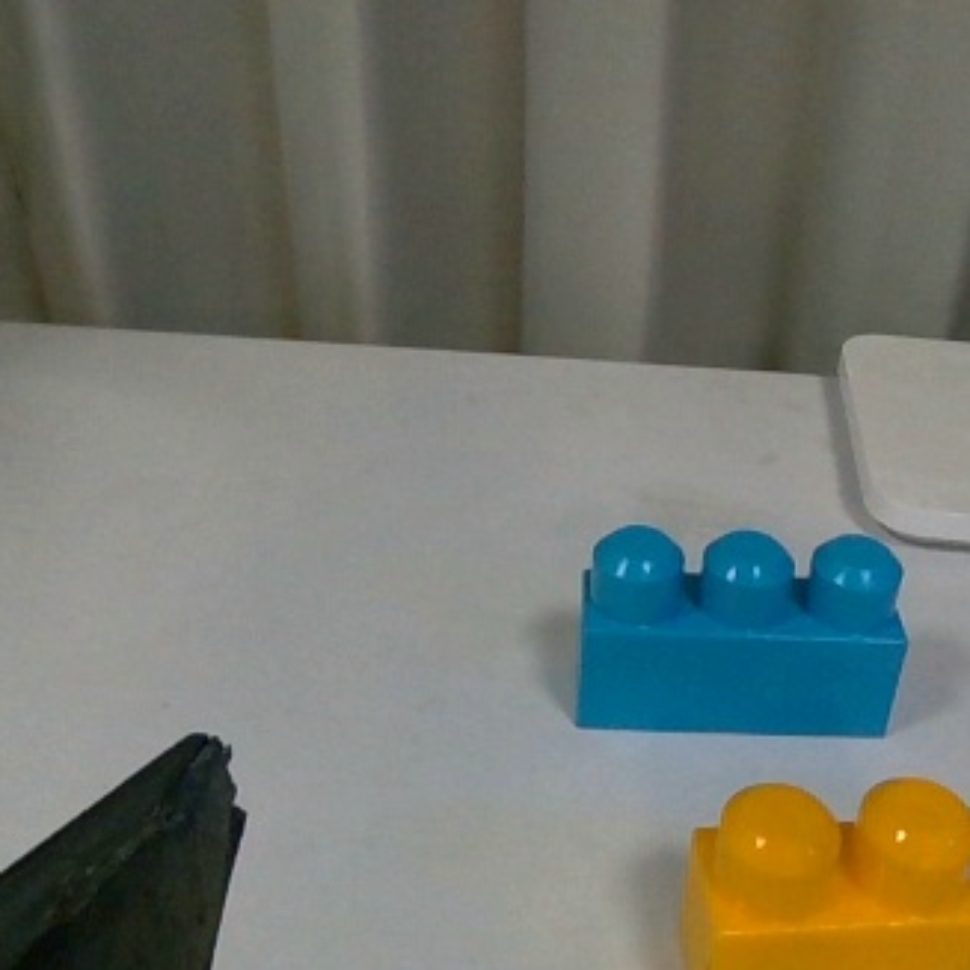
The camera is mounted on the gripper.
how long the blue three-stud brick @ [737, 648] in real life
9.7 centimeters

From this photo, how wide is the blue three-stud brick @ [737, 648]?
6.3 centimeters

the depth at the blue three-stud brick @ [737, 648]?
35.4 centimeters

